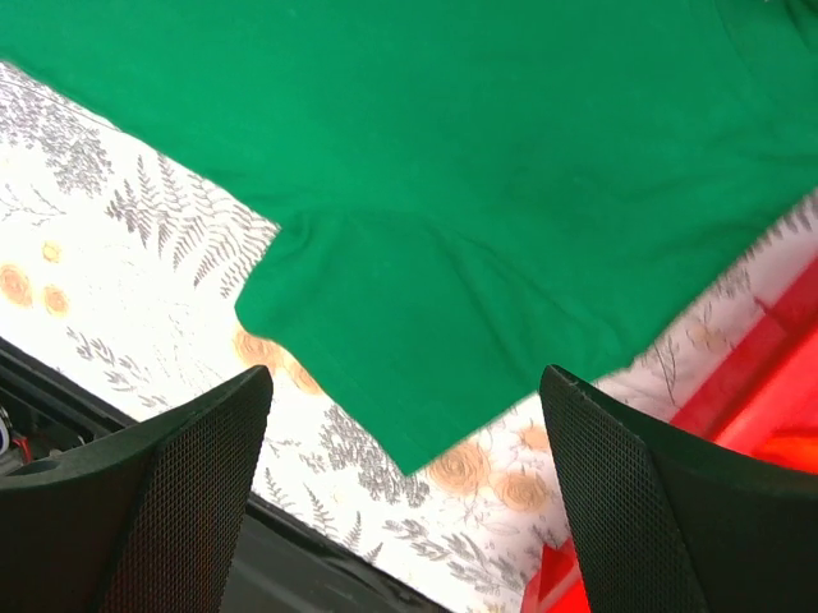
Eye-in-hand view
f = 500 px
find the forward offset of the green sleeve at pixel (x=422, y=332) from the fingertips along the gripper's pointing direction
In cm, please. About 9.2 cm.
